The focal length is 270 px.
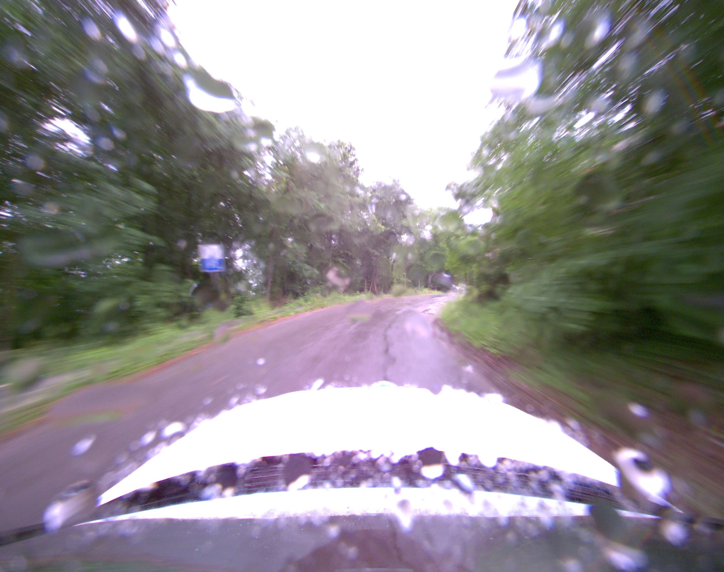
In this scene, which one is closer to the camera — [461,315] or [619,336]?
[619,336]

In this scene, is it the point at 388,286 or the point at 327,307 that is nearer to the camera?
the point at 327,307

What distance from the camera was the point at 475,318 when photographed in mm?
7867

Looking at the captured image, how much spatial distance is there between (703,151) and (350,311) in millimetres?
14484

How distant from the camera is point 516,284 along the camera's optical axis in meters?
4.79

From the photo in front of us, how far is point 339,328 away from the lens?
9.77 metres

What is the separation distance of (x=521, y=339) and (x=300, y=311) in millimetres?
11660

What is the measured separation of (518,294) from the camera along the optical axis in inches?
166

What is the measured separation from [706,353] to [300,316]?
41.4ft

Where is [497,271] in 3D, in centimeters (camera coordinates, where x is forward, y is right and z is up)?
(934, 450, 42)

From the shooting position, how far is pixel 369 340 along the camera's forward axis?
24.6 ft

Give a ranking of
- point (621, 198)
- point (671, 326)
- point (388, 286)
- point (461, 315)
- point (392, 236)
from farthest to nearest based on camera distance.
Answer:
point (388, 286) → point (392, 236) → point (461, 315) → point (621, 198) → point (671, 326)

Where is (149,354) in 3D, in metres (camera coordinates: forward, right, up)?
(5.47, -4.40, -1.40)

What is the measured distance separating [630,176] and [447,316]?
6.88 meters

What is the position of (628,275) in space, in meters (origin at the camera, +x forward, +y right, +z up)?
(3.42, 3.30, 0.11)

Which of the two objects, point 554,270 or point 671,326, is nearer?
point 671,326

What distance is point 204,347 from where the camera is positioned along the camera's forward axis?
6.76 meters

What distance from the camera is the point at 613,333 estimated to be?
427 centimetres

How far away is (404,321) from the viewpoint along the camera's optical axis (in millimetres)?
11554

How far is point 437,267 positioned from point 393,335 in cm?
5436

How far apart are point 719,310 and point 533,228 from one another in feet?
14.7

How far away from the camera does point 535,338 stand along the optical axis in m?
4.96

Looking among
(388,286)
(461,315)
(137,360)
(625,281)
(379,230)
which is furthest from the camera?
(388,286)
